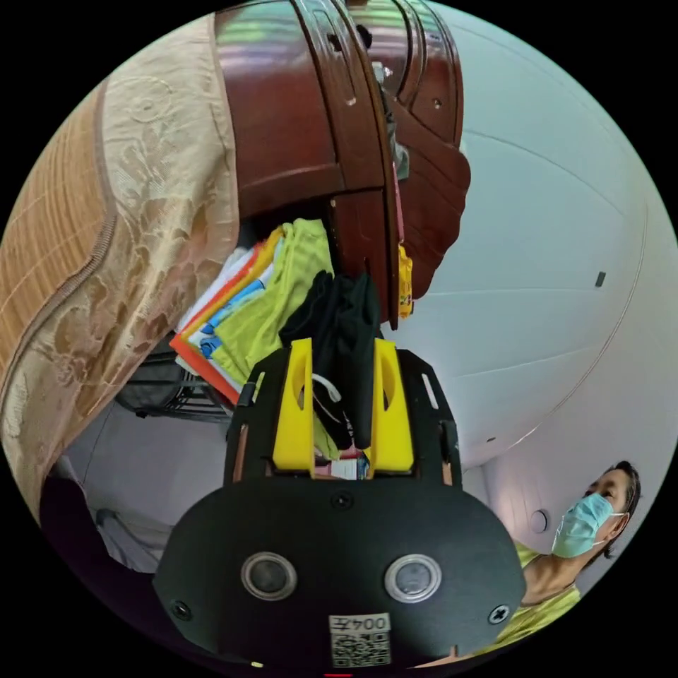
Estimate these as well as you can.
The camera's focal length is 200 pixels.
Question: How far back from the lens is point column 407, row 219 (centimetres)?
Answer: 56.4 centimetres.

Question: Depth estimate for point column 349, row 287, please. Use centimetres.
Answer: 41.1 centimetres.

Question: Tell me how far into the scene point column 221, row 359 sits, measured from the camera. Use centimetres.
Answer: 24.6 centimetres.

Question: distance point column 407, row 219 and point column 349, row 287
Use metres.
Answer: 0.388 metres.

